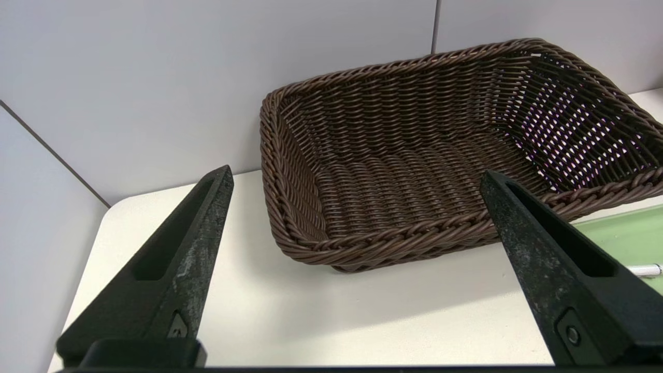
From where this photo was taken, how far away is point (x=509, y=318) in millimetres? Just the number.
=> 268
Distance of point (x=509, y=138) relative to point (x=69, y=80) in millimetres? Just the number.
=> 447
How far is point (x=575, y=18) from where the picture was taken in millimetres? Just the number.
=> 340
Camera-to-point (x=45, y=314) range in millimetres? Just the number.
=> 301
How far off is point (x=575, y=18) from point (x=509, y=318) in millimetres? Just the number.
=> 309
